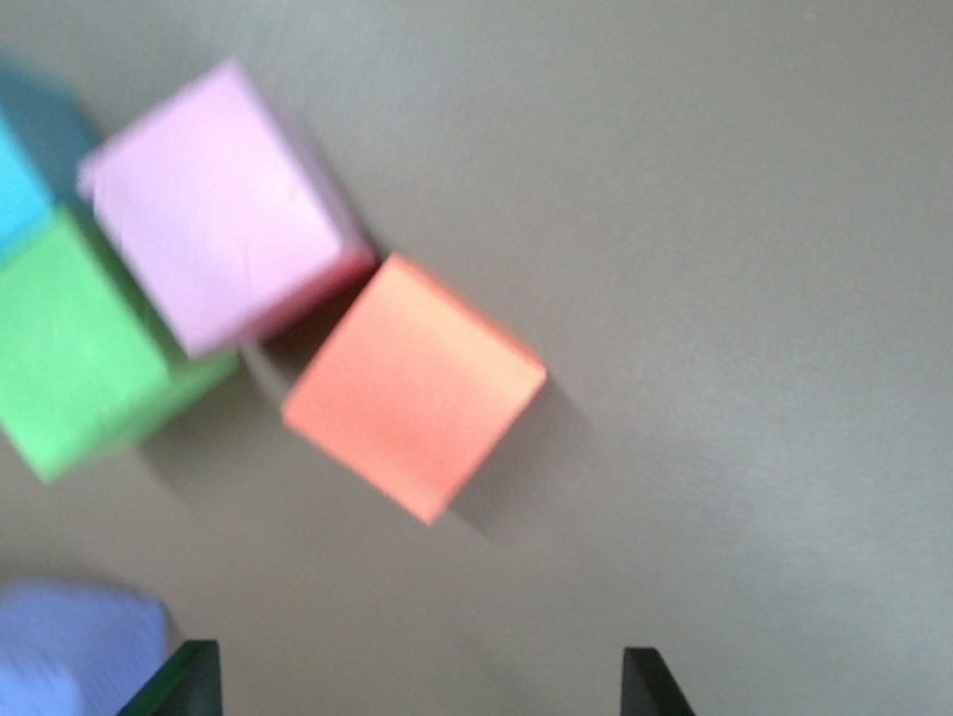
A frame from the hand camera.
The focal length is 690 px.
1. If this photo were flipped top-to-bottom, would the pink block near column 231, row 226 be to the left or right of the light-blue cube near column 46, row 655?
right
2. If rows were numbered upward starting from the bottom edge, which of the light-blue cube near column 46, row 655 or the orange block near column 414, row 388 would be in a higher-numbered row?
the orange block
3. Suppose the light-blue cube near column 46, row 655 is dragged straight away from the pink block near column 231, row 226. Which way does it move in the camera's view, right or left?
left
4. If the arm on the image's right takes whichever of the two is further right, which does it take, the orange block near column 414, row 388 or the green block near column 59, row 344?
the orange block
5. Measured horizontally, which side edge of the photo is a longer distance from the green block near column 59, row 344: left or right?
right
